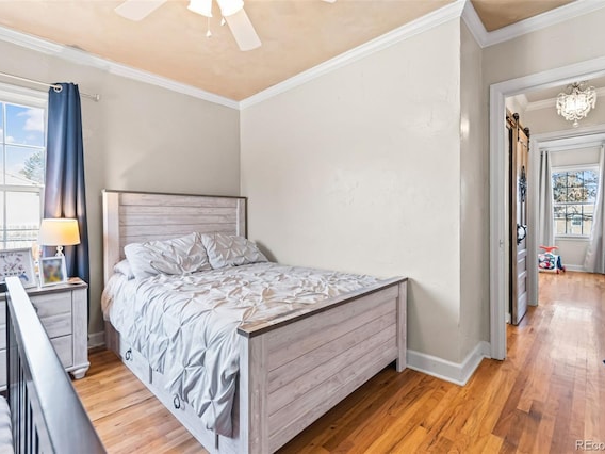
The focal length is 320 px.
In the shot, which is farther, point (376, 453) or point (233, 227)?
point (233, 227)

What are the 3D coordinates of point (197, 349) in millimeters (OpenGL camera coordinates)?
(-518, -602, -1582)

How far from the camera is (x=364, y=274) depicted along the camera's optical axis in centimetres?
277

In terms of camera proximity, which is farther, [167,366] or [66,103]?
[66,103]

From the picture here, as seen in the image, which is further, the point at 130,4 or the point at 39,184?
the point at 39,184

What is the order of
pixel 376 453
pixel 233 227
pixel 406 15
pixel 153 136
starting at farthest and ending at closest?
1. pixel 233 227
2. pixel 153 136
3. pixel 406 15
4. pixel 376 453

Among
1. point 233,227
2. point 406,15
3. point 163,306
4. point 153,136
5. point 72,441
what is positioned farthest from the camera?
point 233,227

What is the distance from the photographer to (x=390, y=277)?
8.47 ft

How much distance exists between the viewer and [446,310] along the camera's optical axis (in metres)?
2.32

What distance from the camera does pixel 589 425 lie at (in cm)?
177

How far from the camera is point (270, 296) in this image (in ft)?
6.57

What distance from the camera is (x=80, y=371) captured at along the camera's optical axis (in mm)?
2331

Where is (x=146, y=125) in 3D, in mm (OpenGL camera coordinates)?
(-1572, 1024, -3232)

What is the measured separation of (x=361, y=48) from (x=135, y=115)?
7.31 ft

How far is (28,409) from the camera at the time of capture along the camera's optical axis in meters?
0.85

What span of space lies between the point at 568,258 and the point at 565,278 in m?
1.27

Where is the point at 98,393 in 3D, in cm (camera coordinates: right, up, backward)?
(-136, -111, -214)

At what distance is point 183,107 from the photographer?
352 centimetres

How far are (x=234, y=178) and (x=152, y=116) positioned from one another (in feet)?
3.74

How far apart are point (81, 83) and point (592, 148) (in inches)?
330

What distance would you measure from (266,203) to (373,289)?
200 cm

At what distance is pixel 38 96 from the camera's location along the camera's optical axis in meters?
2.64

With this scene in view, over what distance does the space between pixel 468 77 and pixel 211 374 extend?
2581mm
